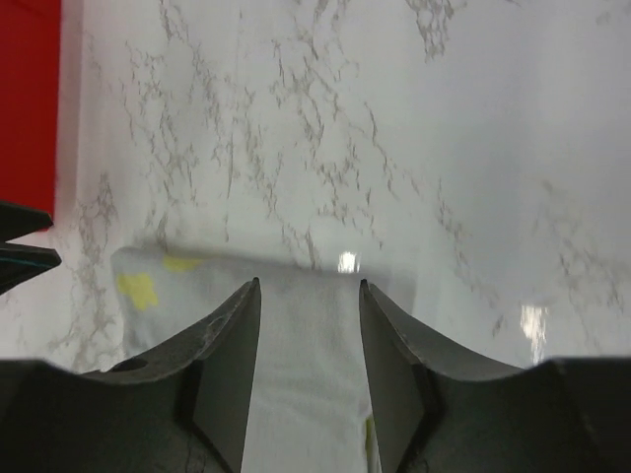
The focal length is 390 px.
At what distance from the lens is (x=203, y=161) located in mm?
320

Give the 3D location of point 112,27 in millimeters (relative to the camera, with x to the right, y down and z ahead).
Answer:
(-191, -200, 362)

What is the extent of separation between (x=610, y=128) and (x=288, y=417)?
0.278 metres

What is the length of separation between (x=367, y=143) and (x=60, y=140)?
337 mm

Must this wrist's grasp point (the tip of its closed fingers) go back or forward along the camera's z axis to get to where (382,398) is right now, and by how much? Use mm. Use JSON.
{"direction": "back", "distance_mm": 51}

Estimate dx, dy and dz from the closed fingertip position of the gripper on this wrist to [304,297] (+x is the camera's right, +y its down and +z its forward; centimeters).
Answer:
(-0.5, 2.3, 13.4)

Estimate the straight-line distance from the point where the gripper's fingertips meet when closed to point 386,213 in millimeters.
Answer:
123

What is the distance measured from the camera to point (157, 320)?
347mm

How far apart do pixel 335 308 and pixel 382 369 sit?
176 millimetres

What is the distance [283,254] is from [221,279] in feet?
0.204

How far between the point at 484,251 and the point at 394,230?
0.056 metres

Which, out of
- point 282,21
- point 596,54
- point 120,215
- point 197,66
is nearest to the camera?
point 596,54

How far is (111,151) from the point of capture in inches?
14.49

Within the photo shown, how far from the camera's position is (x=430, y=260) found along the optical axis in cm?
24.4

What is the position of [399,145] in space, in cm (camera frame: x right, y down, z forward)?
(5.6, -6.0, 25.0)

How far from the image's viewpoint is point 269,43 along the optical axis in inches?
11.39

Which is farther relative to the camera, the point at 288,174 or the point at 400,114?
the point at 288,174

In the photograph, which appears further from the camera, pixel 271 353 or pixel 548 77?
pixel 271 353

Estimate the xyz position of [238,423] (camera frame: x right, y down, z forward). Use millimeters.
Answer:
(-20, 49, 101)

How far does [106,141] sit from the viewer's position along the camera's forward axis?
37.1 cm

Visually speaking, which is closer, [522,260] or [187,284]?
[522,260]

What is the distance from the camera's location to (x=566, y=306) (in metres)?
0.213

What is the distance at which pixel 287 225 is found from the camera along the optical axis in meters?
0.287

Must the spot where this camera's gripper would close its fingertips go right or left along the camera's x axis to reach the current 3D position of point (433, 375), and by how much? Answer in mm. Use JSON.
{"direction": "right", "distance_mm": 22}

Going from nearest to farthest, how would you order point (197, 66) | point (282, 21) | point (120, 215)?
point (282, 21) → point (197, 66) → point (120, 215)

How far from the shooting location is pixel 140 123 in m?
0.350

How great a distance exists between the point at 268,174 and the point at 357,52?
0.106 metres
